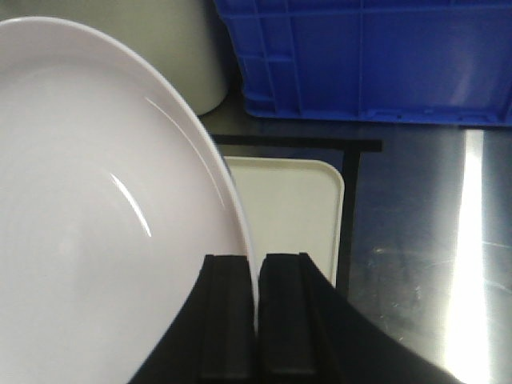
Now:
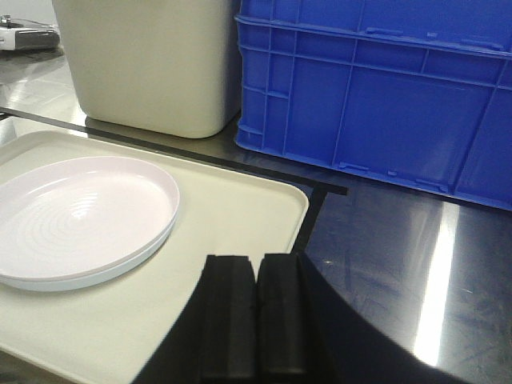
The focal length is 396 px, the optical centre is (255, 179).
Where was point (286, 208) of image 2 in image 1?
[320, 190]
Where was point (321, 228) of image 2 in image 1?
[363, 206]
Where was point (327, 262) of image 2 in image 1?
[378, 250]
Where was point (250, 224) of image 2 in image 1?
[287, 221]
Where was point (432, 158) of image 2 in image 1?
[475, 88]
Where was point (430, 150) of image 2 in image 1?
[472, 80]
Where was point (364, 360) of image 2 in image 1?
on the gripper
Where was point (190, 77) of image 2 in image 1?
[175, 59]
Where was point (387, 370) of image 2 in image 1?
on the gripper
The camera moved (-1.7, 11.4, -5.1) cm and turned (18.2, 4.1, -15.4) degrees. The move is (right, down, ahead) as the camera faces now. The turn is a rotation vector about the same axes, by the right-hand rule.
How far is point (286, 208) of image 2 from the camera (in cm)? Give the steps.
In image 1: (320, 190)
Lens distortion: small
Without the rotation = (320, 190) rotated by (-18.2, -4.1, 15.4) degrees = (272, 334)
Parallax in y = 334 - 208 = 126 px
Pixels from centre = 334 - 179 = 155 px
Depth = (focal length * move down - pixels from centre * move ahead) / parallax = (396 * 11.4 - 155 * (-5.1)) / 126 = (4514.4 - (-790.5)) / 126 = 5304.9 / 126 = 42.1 cm
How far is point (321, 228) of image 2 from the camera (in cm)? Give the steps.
In image 1: (363, 206)
Lens distortion: small
Without the rotation = (363, 206) rotated by (-18.2, -4.1, 15.4) degrees = (312, 364)
Parallax in y = 364 - 228 = 136 px
Pixels from centre = 364 - 179 = 185 px
Depth = (focal length * move down - pixels from centre * move ahead) / parallax = (396 * 11.4 - 185 * (-5.1)) / 136 = (4514.4 - (-943.5)) / 136 = 5457.9 / 136 = 40.1 cm
